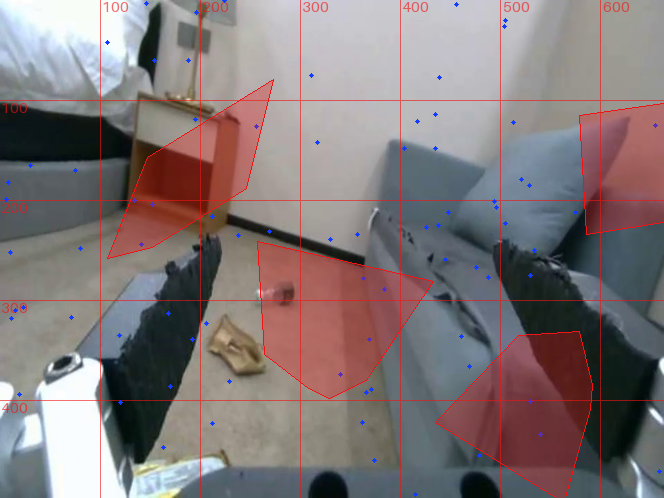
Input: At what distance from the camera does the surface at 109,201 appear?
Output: The depth is 4.9 ft.
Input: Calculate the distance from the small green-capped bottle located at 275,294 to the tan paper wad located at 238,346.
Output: Around 1.2 ft.
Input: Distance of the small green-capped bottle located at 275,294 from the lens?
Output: Approximately 4.0 ft.
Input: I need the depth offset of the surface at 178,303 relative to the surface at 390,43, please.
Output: Roughly -5.7 ft.
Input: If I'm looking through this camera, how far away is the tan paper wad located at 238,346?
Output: Roughly 2.8 ft from the viewpoint.
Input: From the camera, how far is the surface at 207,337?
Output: I'd estimate 3.0 ft.
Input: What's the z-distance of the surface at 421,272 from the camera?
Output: Somewhere near 2.5 ft.
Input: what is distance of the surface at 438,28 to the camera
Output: 5.9 ft.
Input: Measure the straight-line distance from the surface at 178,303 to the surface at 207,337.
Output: That's roughly 3.0 ft.
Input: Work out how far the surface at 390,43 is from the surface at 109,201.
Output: Around 4.9 ft.
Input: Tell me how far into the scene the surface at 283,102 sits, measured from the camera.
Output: The depth is 6.2 ft.
